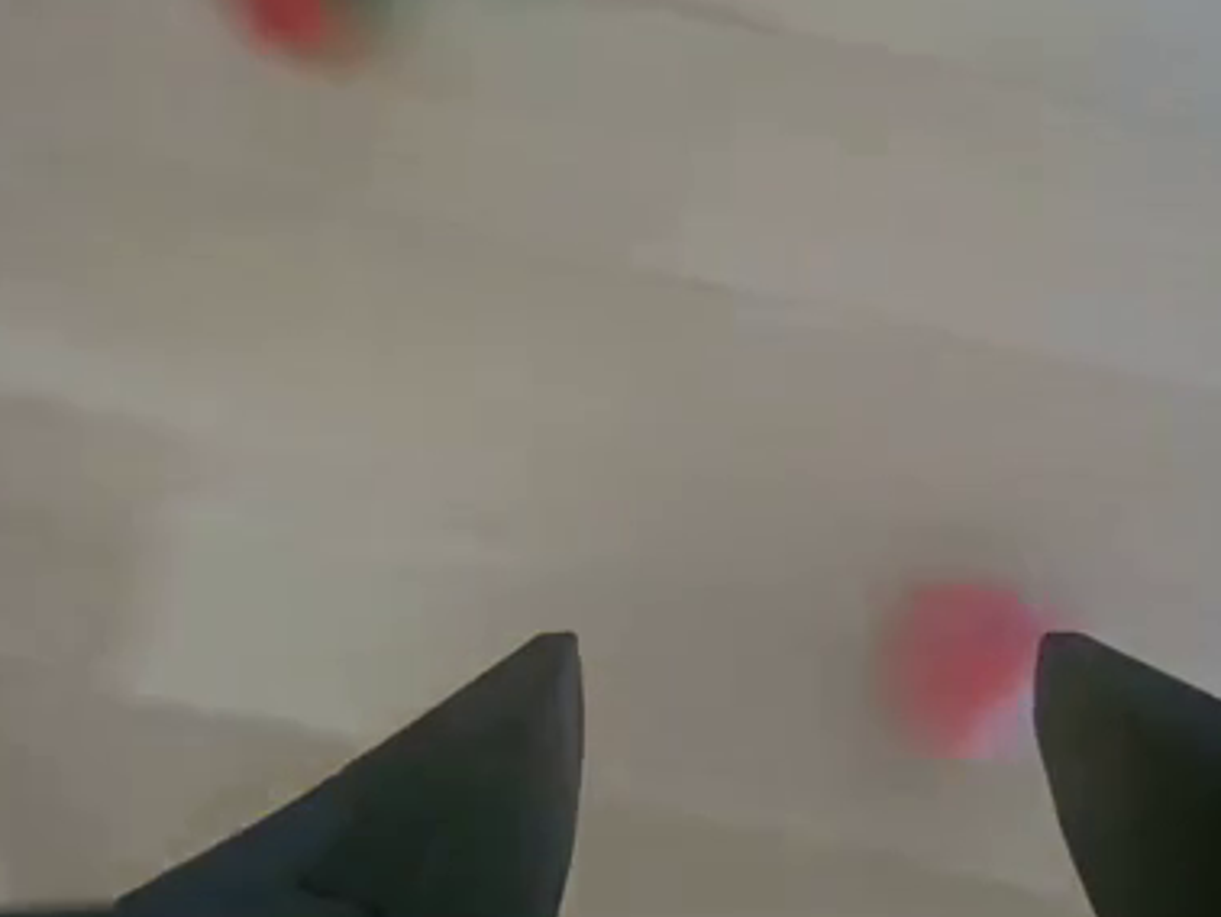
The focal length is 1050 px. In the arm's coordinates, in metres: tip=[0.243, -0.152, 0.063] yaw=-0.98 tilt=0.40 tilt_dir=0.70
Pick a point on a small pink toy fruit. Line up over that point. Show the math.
Small pink toy fruit: at (957, 660)
Spot straight below the gripper: (813, 634)
Error right in the picture ≈ 0.026 m
Error up in the picture ≈ -0.006 m
Picture right, in the arm's axes = (cos(yaw), sin(yaw)) = (cos(-0.98), sin(-0.98)) = (0.557, -0.830)
Picture up, in the arm's axes = (-sin(yaw), cos(yaw)) = (0.830, 0.557)
Move = error right · picture right + error up · picture up = 0.026 · (0.557, -0.830) + (-0.006) · (0.830, 0.557) = (0.010, -0.025) m
Goal = tip + move = (0.243, -0.152) + (0.010, -0.025) = (0.253, -0.177) m
Length of the move = √(0.010² + (-0.025)²) = 0.027 m
Lined up before the move (within 0.02 m)? 0.027 ≥ 0.02, so no
